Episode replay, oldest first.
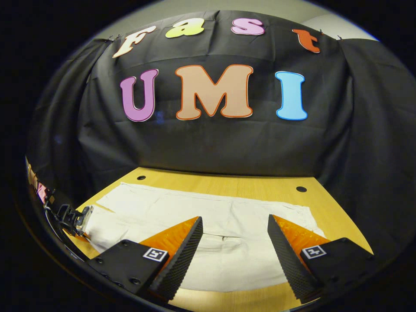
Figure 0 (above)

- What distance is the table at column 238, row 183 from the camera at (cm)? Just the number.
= 64.1
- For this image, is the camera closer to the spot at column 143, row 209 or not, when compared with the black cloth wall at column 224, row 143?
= Yep
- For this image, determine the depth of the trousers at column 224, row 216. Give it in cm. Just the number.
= 42.4
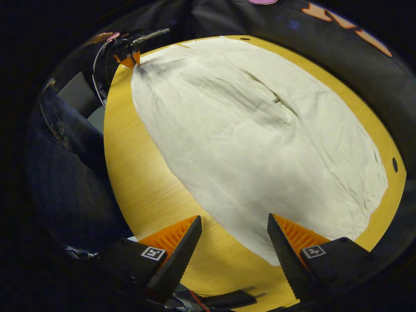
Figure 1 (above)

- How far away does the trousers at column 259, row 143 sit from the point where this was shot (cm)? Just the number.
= 19.7
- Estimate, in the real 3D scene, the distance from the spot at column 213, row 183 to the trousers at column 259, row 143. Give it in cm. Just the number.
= 9.6
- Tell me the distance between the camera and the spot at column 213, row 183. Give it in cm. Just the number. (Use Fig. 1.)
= 19.0
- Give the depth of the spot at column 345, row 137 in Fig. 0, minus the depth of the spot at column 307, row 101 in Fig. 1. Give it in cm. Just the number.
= 27.2
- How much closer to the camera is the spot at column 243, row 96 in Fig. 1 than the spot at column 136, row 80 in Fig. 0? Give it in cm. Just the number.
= 33.7
